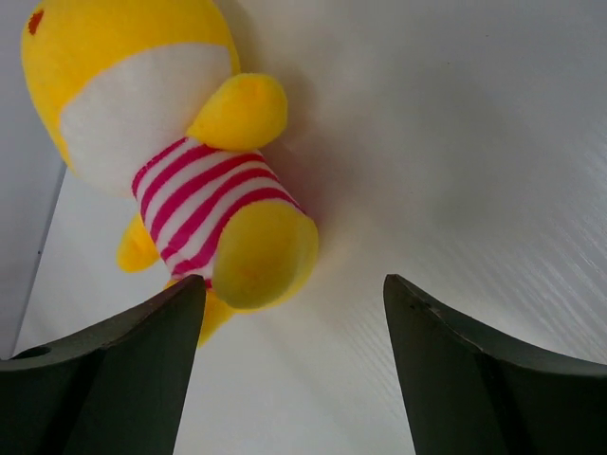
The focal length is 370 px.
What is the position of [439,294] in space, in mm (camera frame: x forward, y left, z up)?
(173, -64, -30)

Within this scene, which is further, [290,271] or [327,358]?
[327,358]

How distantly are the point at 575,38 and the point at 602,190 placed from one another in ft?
0.174

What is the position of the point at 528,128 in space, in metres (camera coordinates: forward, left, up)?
(0.138, -0.085, 0.038)

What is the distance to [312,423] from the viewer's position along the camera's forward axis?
24.0 cm

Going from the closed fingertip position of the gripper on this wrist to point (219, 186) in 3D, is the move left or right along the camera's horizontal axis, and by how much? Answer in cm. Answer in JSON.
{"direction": "left", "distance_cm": 2.9}

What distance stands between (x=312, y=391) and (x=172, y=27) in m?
0.209

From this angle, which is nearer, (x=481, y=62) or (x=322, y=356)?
(x=481, y=62)

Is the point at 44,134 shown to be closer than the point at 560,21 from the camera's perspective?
No

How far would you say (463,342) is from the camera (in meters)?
0.082

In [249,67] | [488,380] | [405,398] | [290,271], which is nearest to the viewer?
[488,380]

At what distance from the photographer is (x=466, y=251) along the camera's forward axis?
0.161 m

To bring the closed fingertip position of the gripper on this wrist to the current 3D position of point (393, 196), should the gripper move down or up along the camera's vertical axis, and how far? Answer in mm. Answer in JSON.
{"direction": "up", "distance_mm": 36}

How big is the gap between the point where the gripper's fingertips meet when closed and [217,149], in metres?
0.062

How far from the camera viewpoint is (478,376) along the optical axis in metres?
0.072

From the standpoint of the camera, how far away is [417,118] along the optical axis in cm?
16.0

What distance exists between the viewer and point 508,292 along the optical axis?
0.156 meters

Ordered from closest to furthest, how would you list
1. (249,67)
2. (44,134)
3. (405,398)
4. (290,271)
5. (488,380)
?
(488,380)
(405,398)
(290,271)
(249,67)
(44,134)

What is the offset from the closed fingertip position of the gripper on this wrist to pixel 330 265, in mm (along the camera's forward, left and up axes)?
(55, -19, 1)

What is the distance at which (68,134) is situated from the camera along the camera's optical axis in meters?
0.156

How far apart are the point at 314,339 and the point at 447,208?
0.366 feet

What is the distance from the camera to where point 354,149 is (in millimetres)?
180

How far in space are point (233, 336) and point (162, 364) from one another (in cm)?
16.6

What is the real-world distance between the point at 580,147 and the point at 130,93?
0.169 meters

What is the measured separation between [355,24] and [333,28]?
0.037 ft

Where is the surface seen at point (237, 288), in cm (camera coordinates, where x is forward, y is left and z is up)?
(13.8, 2.4, -2.1)

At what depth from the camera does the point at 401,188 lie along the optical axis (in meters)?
0.171
